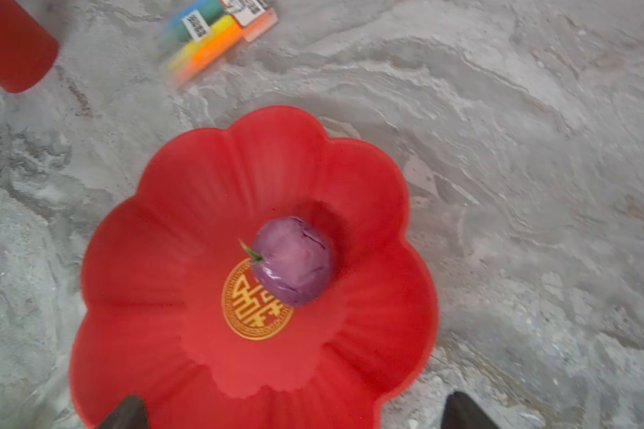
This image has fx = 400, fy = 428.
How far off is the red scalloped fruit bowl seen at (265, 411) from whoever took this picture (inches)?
about 10.5 in

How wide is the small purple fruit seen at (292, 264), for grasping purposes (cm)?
about 5.1 cm

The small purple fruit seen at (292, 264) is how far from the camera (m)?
about 0.256 m

